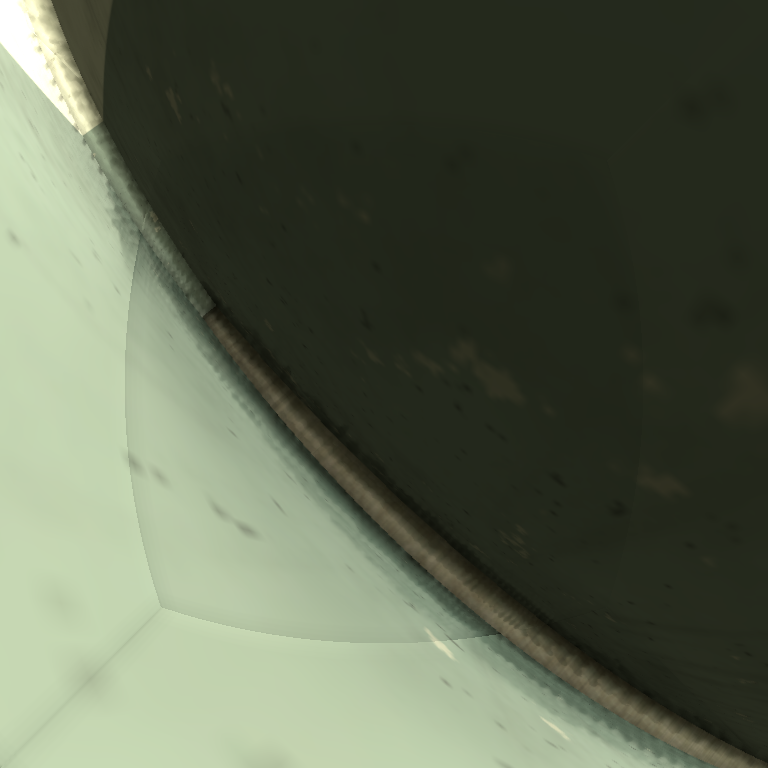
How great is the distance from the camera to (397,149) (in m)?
0.078

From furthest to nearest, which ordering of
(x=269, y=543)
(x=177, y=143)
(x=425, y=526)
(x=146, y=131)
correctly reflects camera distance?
(x=425, y=526)
(x=146, y=131)
(x=177, y=143)
(x=269, y=543)

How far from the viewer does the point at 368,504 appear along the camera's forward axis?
0.959 meters

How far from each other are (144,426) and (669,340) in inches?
5.14

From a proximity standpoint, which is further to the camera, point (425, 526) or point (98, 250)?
point (425, 526)

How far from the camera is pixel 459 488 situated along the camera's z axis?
298mm

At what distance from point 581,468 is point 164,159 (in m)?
0.523

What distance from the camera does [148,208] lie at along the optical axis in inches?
41.07

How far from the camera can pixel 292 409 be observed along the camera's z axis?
3.875 feet

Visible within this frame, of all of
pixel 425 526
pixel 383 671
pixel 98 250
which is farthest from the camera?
pixel 425 526

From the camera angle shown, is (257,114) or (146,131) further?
(146,131)

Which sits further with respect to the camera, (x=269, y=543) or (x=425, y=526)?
(x=425, y=526)

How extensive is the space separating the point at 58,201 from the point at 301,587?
0.209m

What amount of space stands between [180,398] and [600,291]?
154mm

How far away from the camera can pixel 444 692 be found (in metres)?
0.075

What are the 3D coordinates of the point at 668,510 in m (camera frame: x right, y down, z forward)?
(0.106, 0.047, 0.084)

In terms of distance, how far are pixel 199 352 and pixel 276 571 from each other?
0.309 metres

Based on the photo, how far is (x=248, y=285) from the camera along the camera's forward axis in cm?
40.5

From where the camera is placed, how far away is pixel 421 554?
33.68 inches

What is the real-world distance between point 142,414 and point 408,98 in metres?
0.109

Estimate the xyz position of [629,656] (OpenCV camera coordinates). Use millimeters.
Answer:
(360, 399, 266)

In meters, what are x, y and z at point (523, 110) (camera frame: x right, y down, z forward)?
(0.028, -0.054, 0.045)

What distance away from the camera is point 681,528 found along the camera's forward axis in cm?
8.2
